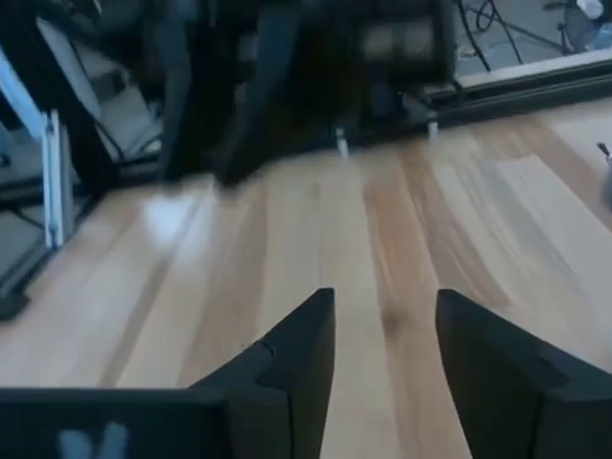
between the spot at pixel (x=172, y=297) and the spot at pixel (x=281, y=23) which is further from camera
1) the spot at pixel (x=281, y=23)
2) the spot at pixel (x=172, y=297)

2)

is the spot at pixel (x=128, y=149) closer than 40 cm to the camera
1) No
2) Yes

1)

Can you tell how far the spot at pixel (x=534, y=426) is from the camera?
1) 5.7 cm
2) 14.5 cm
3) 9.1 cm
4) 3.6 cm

1)

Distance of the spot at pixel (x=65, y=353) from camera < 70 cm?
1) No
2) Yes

2)

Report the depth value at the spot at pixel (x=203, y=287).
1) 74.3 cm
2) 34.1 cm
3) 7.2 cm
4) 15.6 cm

2)

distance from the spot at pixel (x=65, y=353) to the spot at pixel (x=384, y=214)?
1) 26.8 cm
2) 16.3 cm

1)

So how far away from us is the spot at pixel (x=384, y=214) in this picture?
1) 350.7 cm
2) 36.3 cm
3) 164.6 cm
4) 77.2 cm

2)

